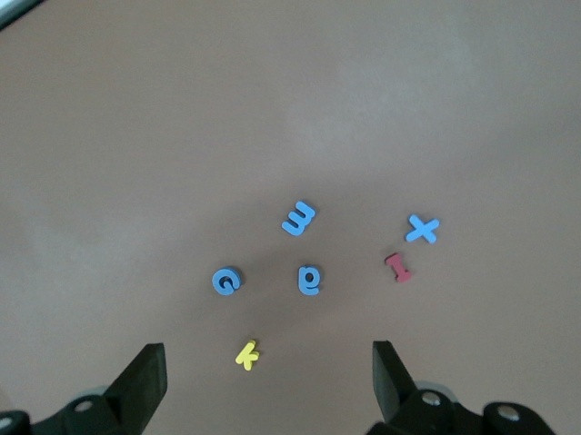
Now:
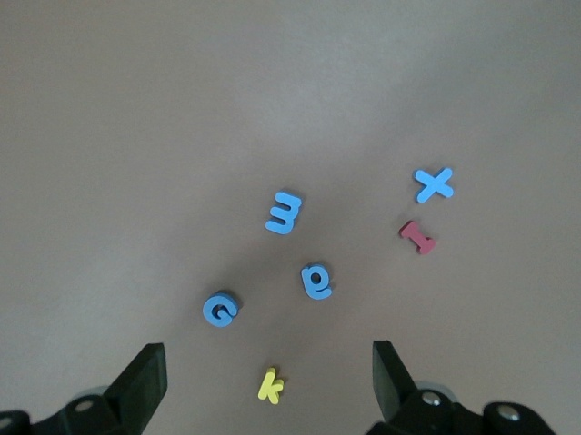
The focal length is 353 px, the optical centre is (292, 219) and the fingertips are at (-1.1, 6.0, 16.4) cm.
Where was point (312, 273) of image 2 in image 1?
[307, 273]
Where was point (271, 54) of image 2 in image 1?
[324, 95]
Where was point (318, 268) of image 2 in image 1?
[313, 270]
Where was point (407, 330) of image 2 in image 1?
[371, 338]
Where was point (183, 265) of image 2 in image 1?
[207, 237]
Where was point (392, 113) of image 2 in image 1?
[404, 165]
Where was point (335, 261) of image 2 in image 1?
[327, 268]
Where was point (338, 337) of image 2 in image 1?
[314, 329]
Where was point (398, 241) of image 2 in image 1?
[382, 266]
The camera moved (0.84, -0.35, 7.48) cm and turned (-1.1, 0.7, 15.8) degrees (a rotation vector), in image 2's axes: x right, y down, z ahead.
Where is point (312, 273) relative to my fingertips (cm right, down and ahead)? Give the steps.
In image 1: (307, 273)
Lens distortion: small, but the shift is too small to rely on once the turn is undone
Depth: about 33.2 cm
Right of the camera = (x - centre x) * depth / focal length = (312 - 292) * 33.2 / 353 = 1.9 cm
Down from the camera = (y - centre y) * depth / focal length = (273 - 219) * 33.2 / 353 = 5.1 cm
From the fingertips = (right, down, depth) - fingertips = (1.9, 5.1, 33.2) - (-1.1, 6.0, 16.4) = (3.0, -0.9, 16.8) cm
Would the fingertips close on that exact spot? no
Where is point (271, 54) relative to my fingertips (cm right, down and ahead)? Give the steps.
In image 1: (324, 95)
Lens distortion: small
With the camera's turn undone = (324, 95) rotated by (1.1, -0.7, -15.8) degrees = (284, 84)
Disparity in y = 84 - 54 = 30 px
Pixels from centre = 84 - 219 = -135 px
Depth = (focal length * move down - pixels from centre * move ahead) / disparity = (353 * (-0.35) - (-135) * 7.48) / 30 = (-123.55 - (-1009.8)) / 30 = 886.25 / 30 = 29.5 cm
Right of the camera = (x - centre x) * depth / focal length = (271 - 292) * 29.5 / 353 = -1.8 cm
Down from the camera = (y - centre y) * depth / focal length = (54 - 219) * 29.5 / 353 = -13.8 cm
From the fingertips = (right, down, depth) - fingertips = (-1.8, -13.8, 29.5) - (-1.1, 6.0, 16.4) = (-0.7, -19.8, 13.1) cm
Would the fingertips close on that exact spot? no
